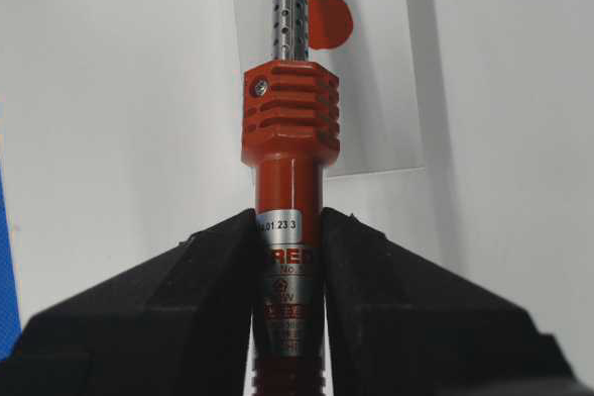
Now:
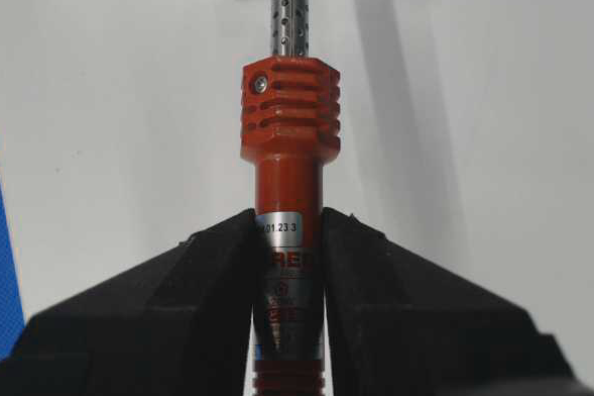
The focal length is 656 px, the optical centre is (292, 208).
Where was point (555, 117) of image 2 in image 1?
[568, 301]
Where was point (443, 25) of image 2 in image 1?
[460, 211]
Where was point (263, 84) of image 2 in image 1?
moved
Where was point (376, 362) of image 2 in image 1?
on the gripper
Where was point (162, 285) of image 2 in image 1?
on the gripper
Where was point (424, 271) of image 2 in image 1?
on the gripper
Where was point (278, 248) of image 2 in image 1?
moved
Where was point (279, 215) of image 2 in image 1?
moved
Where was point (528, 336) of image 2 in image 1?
on the gripper
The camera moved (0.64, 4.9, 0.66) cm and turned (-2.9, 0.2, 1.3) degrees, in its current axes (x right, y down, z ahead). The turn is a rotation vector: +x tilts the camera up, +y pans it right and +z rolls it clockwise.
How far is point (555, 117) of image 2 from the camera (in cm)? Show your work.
Match in image 1: (568, 301)
Lens distortion: small
With the camera's turn undone = (568, 301) rotated by (2.9, -0.2, -1.3) degrees = (565, 261)
Disparity in y = 261 - 117 = 144 px
Pixels from centre = 261 - 208 = 53 px
Depth = (focal length × move down - pixels from centre × move ahead) / disparity = (656 × 4.9 - 53 × 0.66) / 144 = (3214.4 - 34.98) / 144 = 3179.42 / 144 = 22.1 cm
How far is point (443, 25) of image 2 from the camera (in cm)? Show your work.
Match in image 1: (460, 211)
Lens distortion: small
With the camera's turn undone = (460, 211) rotated by (2.9, -0.2, -1.3) degrees = (457, 174)
Disparity in y = 174 - 25 = 149 px
Pixels from centre = 174 - 208 = -34 px
Depth = (focal length × move down - pixels from centre × move ahead) / disparity = (656 × 4.9 - (-34) × 0.66) / 149 = (3214.4 - (-22.44)) / 149 = 3236.84 / 149 = 21.7 cm
